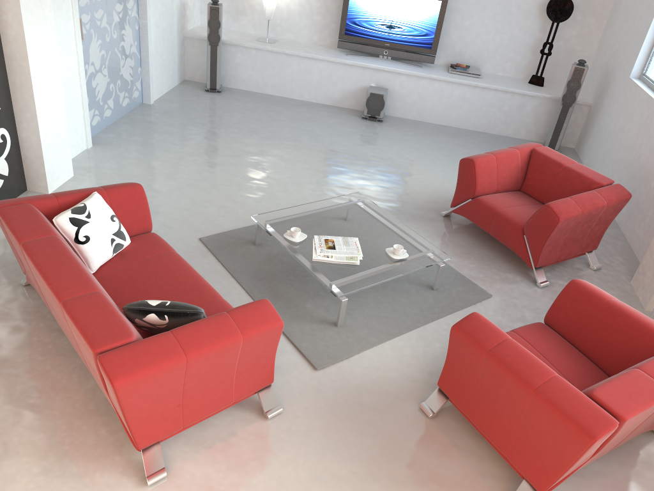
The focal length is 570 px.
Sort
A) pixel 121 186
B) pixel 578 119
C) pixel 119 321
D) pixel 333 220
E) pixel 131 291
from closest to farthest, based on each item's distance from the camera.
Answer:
pixel 119 321
pixel 131 291
pixel 121 186
pixel 333 220
pixel 578 119

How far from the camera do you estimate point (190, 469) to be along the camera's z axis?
285cm

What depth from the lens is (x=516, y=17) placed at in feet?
24.7

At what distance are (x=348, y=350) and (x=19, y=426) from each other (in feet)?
6.30

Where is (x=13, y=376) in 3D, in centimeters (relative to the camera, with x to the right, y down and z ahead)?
(-177, 74, 321)

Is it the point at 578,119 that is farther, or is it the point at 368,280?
the point at 578,119

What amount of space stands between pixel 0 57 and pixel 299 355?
10.5 ft

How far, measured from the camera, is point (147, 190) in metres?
5.21

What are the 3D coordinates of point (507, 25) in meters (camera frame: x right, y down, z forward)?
(2.42, -2.94, 7.60)

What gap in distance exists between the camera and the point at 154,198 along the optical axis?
511cm

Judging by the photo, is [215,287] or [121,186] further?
[215,287]

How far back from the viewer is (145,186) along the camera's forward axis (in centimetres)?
528

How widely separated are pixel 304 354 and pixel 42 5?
11.0 feet

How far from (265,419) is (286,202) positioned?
257 cm

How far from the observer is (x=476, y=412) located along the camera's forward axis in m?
3.12

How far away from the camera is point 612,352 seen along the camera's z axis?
10.7 ft

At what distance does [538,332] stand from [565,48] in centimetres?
555

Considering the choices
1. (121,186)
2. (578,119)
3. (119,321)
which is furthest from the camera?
(578,119)

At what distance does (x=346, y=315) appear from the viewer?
4026 mm

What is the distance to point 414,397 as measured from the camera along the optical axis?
3457 millimetres

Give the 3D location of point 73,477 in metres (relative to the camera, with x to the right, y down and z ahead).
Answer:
(-1.22, 1.12, 2.74)

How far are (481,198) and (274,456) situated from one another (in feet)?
10.1

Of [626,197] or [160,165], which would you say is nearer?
[626,197]
